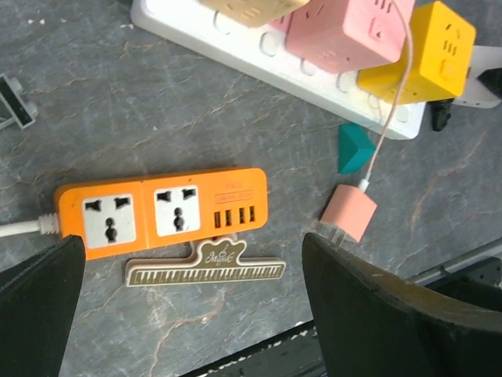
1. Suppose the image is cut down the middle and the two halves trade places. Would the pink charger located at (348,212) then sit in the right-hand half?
No
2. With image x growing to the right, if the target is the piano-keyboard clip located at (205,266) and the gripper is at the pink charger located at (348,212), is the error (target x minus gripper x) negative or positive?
Negative
